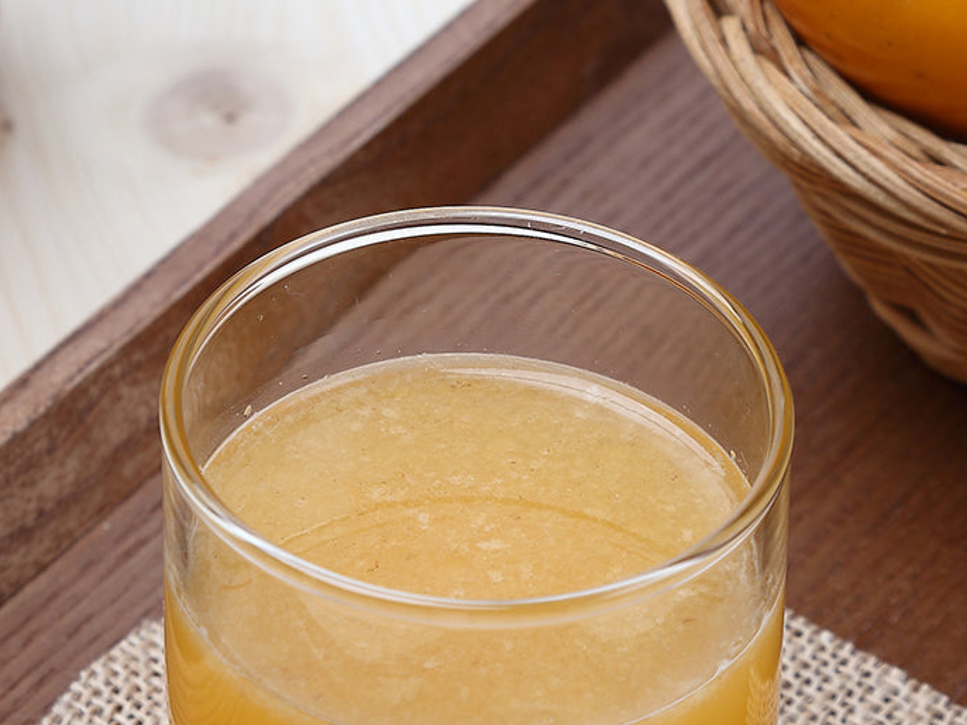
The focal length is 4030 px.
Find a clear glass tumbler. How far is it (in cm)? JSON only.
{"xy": [477, 648], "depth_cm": 45.8}
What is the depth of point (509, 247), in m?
0.505
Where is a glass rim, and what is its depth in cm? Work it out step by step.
Position in the image: (489, 229)
Endpoints: (159, 382), (791, 426)
Size in pixels = √((791 - 159)² + (426 - 382)²) = 634 px
Actual size ≈ 7.5 cm
Distance from the camera = focal length · actual size / size in pixels = 4030 · 7.5 / 634 = 47.7 cm
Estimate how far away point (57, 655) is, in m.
0.566
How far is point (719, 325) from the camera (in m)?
0.488
